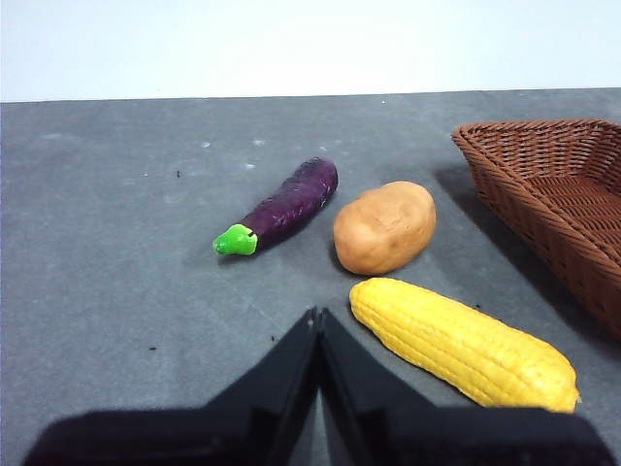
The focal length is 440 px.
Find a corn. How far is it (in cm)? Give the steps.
Pixel: (461, 342)
Edges: (350, 298), (576, 402)
Size in the image = √((576 - 350)² + (402 - 298)²) = 249 px
Actual size ≈ 13.2 cm
Distance = focal length × actual size / size in the image = 440 × 13.2 / 249 = 23.3 cm
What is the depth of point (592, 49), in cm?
78.7
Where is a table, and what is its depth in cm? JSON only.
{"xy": [117, 272], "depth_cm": 33.1}
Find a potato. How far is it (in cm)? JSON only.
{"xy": [384, 225], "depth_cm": 31.1}
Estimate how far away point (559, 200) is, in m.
0.433
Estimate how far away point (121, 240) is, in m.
0.366
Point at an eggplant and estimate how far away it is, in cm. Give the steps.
Pixel: (282, 206)
Edges: (266, 198), (294, 231)
Size in the image = √((294 - 266)² + (231 - 198)²) = 43 px
Actual size ≈ 3.7 cm
Distance = focal length × actual size / size in the image = 440 × 3.7 / 43 = 37.9 cm
